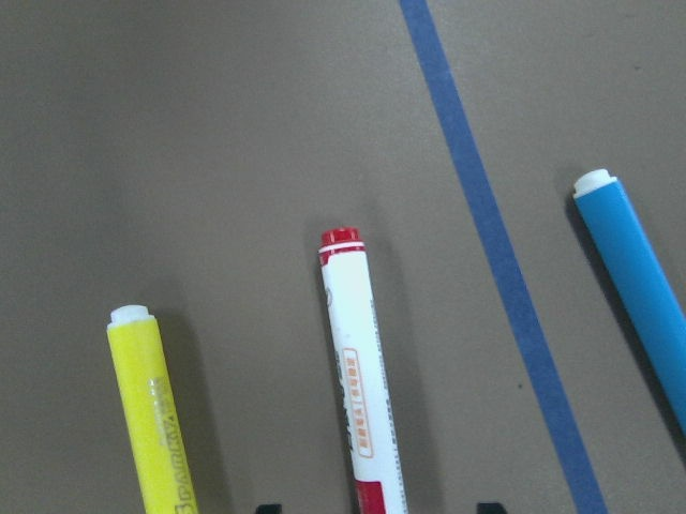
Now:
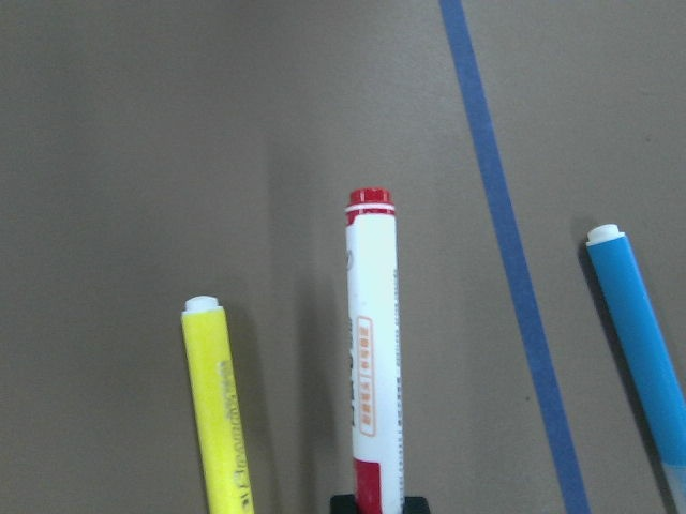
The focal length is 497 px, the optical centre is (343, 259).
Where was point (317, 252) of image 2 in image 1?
[259, 240]
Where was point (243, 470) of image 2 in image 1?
[188, 503]
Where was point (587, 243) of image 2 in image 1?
[575, 195]
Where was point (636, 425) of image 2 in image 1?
[654, 404]
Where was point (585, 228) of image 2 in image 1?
[571, 178]
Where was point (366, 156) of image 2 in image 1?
[305, 124]
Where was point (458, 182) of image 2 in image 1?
[415, 142]
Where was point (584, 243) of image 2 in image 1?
[571, 196]
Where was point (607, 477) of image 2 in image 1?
[625, 468]
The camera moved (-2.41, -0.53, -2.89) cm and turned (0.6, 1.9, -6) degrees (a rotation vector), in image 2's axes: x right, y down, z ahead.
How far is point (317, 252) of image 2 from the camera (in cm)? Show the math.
Match in image 1: (259, 240)
Lens distortion: small
With the camera's turn undone = (259, 240) rotated by (-0.6, -1.9, 6) degrees = (244, 236)
Disparity in x = 244 − 317 = -73 px
Pixels from centre = 244 − 343 = -99 px
Depth = (focal length × move right − pixels from centre × move ahead) / disparity = (497 × (-2.41) − (-99) × (-2.89)) / (-73) = (-1197.77 − 286.11) / (-73) = -1483.88 / (-73) = 20.3 cm
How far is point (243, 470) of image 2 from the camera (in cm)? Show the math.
Match in image 1: (188, 503)
Lens distortion: small
With the camera's turn undone = (188, 503) rotated by (-0.6, -1.9, 6) degrees = (143, 494)
Disparity in x = 143 − 243 = -100 px
Pixels from centre = 143 − 343 = -200 px
Depth = (focal length × move right − pixels from centre × move ahead) / disparity = (497 × (-2.41) − (-200) × (-2.89)) / (-100) = (-1197.77 − 578) / (-100) = -1775.77 / (-100) = 17.8 cm
